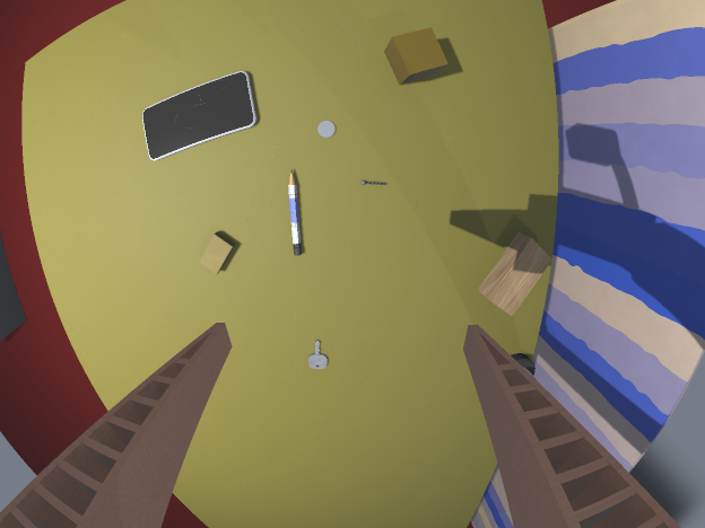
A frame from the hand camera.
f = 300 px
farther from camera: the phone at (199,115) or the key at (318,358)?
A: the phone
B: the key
B

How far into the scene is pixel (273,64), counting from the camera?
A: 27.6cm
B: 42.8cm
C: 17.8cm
A

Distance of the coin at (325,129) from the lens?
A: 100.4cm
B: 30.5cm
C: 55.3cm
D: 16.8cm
B

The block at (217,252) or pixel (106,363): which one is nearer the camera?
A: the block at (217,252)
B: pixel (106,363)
A

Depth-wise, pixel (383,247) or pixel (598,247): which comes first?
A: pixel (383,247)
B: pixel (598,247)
A

